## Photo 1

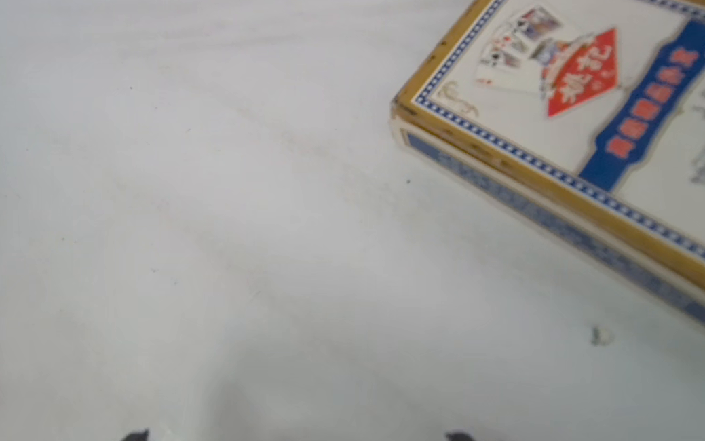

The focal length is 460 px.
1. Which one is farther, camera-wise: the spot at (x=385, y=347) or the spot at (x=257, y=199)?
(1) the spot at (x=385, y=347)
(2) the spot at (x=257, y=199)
(2) the spot at (x=257, y=199)
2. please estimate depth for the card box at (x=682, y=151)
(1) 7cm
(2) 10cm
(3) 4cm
(2) 10cm
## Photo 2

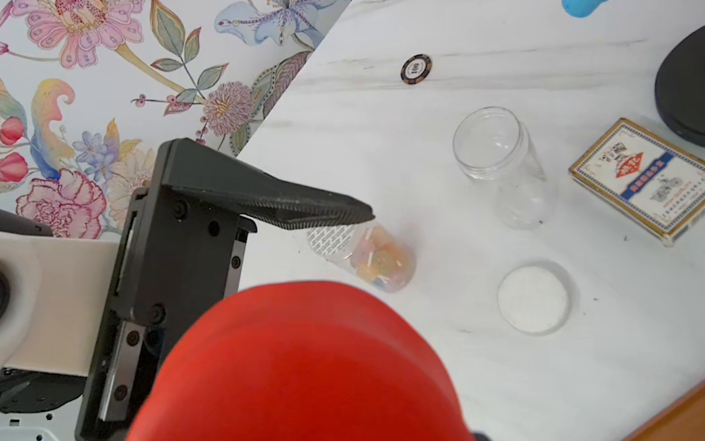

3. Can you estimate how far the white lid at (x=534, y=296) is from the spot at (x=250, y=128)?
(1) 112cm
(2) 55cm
(2) 55cm
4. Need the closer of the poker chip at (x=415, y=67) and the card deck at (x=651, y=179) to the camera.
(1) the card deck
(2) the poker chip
(1) the card deck
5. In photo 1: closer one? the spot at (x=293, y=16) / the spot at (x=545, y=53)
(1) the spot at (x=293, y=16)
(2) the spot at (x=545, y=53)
(2) the spot at (x=545, y=53)
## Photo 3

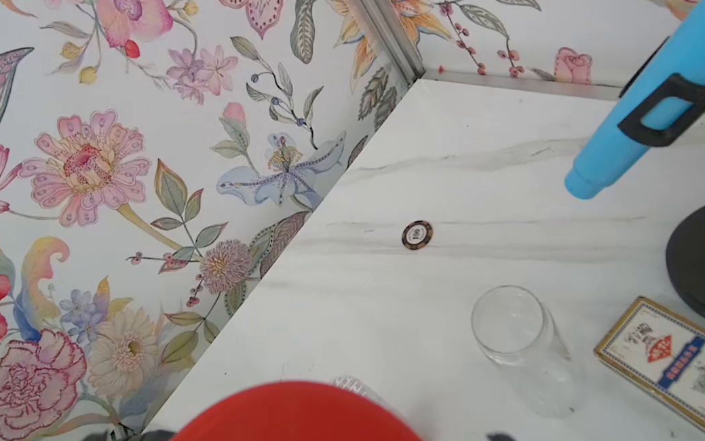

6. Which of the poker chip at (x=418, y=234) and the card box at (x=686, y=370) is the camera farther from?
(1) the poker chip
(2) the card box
(1) the poker chip
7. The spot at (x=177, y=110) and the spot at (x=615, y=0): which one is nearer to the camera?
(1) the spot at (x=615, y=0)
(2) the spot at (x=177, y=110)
(1) the spot at (x=615, y=0)
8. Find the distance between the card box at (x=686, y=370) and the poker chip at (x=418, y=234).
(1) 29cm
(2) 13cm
(1) 29cm
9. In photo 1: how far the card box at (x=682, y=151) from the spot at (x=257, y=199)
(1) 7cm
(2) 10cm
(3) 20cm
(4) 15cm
(2) 10cm
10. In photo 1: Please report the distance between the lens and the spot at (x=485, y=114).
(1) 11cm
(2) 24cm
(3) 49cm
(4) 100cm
(1) 11cm
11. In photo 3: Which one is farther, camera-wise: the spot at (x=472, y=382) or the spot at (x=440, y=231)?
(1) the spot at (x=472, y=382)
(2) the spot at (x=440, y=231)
(2) the spot at (x=440, y=231)
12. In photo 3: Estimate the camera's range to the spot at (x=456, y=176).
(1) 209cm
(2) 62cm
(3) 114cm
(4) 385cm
(2) 62cm
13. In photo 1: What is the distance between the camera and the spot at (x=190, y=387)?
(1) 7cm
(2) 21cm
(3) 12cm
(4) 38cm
(3) 12cm
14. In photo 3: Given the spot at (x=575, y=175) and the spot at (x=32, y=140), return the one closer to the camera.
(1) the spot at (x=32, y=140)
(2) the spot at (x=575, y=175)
(2) the spot at (x=575, y=175)
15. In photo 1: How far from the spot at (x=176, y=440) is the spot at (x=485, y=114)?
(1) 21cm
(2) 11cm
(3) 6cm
(2) 11cm
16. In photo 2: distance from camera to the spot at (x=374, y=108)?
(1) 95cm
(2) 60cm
(2) 60cm
